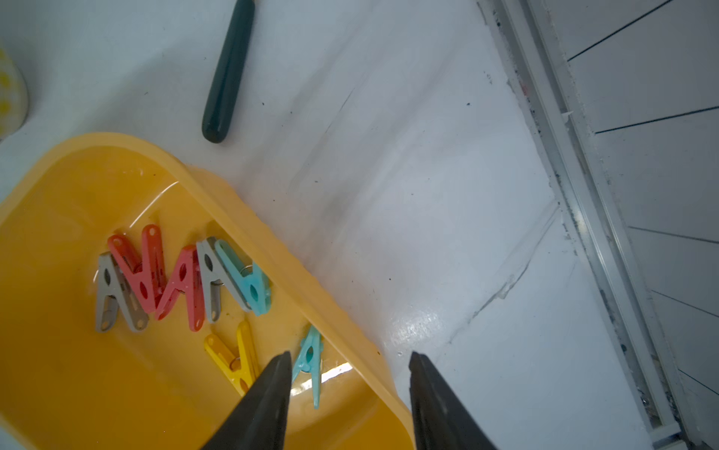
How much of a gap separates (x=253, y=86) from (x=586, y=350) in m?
0.31

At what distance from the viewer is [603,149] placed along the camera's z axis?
18.7cm

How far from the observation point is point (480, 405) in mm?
197

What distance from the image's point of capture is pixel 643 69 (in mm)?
162

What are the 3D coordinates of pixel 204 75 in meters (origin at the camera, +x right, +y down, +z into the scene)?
(-0.098, -0.093, 0.168)

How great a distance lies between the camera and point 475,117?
17.3 centimetres

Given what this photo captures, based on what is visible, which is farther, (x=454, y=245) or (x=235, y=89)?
(x=454, y=245)

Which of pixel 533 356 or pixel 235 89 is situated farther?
pixel 533 356

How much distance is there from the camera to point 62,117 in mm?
172

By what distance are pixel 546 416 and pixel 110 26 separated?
0.41 metres

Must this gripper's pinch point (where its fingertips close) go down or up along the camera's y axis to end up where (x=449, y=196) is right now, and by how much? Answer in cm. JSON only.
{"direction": "up", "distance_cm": 7.0}

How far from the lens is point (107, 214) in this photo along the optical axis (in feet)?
0.53

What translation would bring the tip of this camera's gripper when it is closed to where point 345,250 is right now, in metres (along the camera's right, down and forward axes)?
(-0.005, -0.034, 0.086)

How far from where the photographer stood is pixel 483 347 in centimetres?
19.1

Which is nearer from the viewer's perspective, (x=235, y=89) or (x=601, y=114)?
(x=235, y=89)

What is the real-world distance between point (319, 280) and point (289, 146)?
0.09 meters

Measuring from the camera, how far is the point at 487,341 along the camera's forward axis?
191 mm

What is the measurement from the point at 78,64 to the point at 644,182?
39.7 cm

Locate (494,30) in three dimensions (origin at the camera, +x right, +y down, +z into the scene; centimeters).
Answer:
(9.7, -12.3, 17.0)

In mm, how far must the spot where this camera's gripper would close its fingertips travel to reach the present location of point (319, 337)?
95

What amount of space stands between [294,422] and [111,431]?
118mm

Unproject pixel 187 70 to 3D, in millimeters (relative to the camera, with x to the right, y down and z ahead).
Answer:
(-109, -96, 167)

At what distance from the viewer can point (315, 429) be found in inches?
7.74

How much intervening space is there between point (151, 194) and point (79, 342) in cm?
10.8

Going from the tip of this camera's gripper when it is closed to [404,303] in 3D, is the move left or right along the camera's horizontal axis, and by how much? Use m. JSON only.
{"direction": "right", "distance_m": 0.039}
